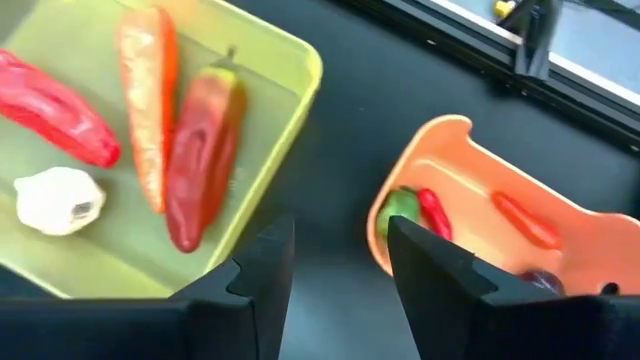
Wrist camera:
In image coordinates, the gripper lies on the following side of the bin at x=451, y=130: left.
direction to move the tray at x=299, y=69 to reach the bin at x=451, y=130, left or right: right
Toward the bin at x=451, y=130, the tray at x=299, y=69 must move in the image in this vertical direction: down.
